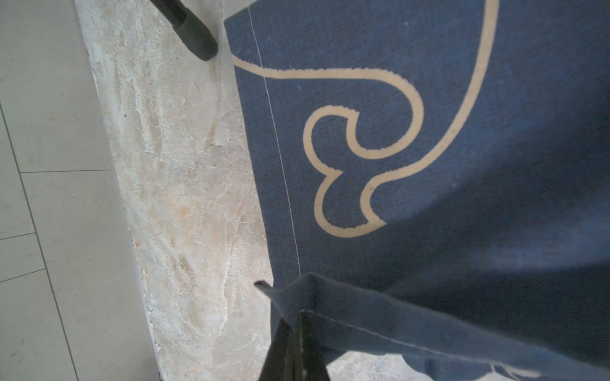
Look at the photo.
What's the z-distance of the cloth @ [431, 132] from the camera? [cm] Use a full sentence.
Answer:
The distance between the lens and the cloth @ [431, 132] is 9.4 cm.
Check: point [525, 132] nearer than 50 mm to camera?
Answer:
No
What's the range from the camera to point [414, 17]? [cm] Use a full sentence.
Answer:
Point [414, 17] has a depth from the camera of 9.0 cm.
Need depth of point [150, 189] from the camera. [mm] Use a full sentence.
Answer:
From the viewpoint of this photo, point [150, 189] is 194 mm away.
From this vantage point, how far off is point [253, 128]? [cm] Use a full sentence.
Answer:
Point [253, 128] has a depth from the camera of 14.4 cm.
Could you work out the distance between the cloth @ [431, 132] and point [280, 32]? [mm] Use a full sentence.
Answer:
distance from the cloth @ [431, 132] to point [280, 32] is roughly 96 mm
